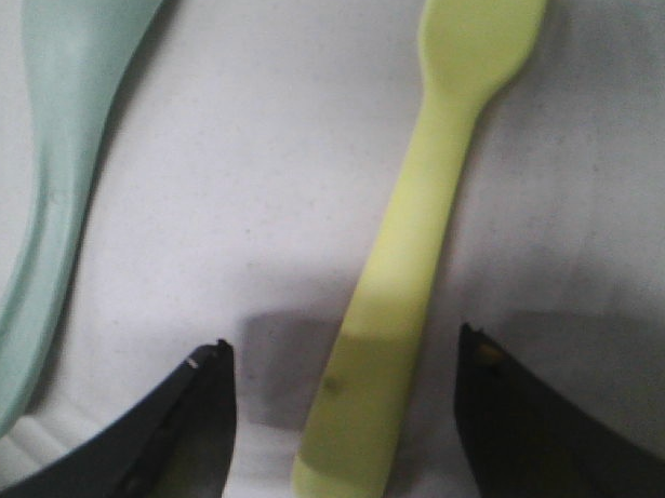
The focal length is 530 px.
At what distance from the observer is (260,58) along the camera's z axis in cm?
12.9

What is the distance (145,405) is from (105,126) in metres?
0.08

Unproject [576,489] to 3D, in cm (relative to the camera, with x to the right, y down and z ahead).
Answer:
(2.9, 2.8, 6.4)

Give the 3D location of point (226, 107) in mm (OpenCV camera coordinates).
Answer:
(-26, -35, 131)

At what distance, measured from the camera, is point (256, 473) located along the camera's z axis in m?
0.14

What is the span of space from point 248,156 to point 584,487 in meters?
0.10

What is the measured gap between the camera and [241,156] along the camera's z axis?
0.13m

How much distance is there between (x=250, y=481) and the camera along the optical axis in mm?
137

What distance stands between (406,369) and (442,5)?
0.08 m

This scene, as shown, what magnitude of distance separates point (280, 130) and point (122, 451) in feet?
0.26

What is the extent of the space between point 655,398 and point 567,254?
0.04m

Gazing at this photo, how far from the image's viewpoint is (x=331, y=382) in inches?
4.93

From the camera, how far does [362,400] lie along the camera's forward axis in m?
0.12

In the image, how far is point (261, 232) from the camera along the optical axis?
5.20 inches

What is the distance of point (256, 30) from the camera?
0.421 feet

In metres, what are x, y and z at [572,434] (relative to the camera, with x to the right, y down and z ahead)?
(0.034, 0.026, 0.076)

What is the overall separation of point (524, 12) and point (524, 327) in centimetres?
7.0

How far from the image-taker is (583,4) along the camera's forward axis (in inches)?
4.67
